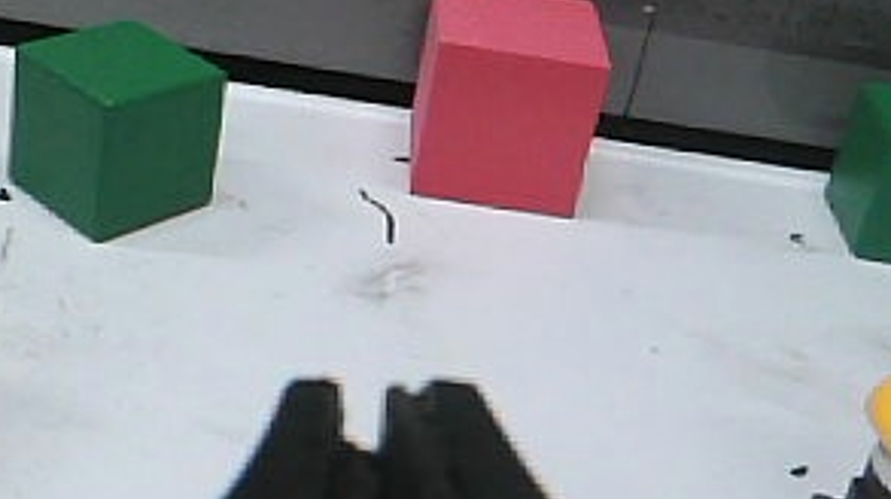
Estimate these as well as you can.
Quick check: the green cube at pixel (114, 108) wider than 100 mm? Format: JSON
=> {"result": false}
